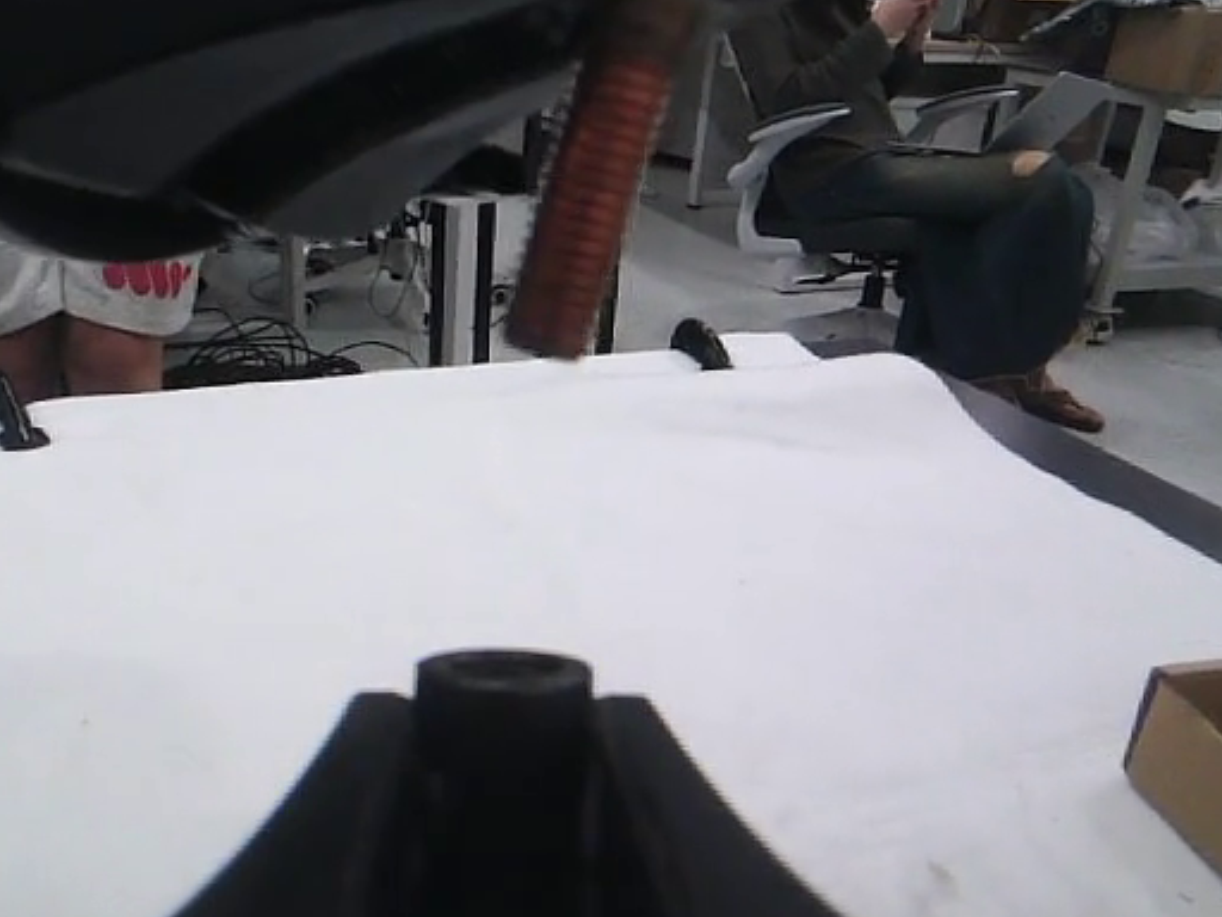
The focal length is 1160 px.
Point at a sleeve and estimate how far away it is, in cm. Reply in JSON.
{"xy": [497, 868], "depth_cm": 10.3}
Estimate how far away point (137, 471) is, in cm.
55.6
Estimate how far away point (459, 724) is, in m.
0.103
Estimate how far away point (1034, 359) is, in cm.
251.5
